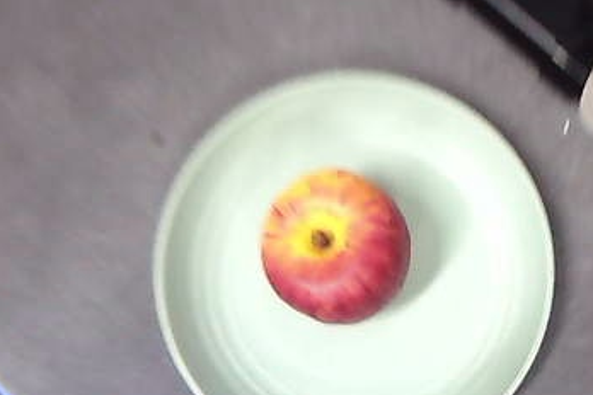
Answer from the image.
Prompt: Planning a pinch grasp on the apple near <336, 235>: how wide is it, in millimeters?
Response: I'd say 67 mm.

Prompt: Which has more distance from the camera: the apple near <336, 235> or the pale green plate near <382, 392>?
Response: The pale green plate is the more distant one.

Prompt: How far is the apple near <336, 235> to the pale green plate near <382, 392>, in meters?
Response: roughly 0.097 m

